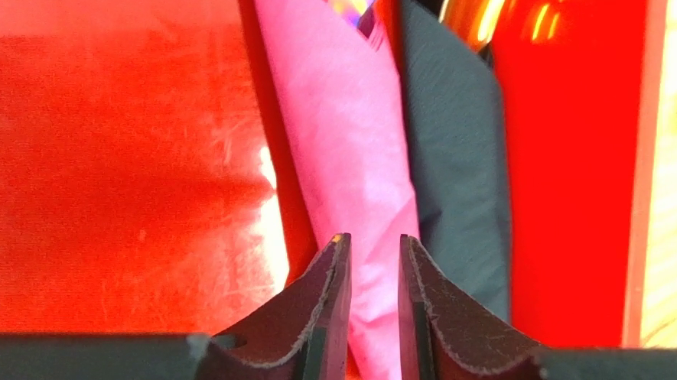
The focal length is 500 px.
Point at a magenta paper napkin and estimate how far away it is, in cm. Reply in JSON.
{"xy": [335, 74], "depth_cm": 16.6}
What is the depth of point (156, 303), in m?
0.17
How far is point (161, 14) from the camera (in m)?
0.15
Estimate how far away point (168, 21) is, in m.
0.16
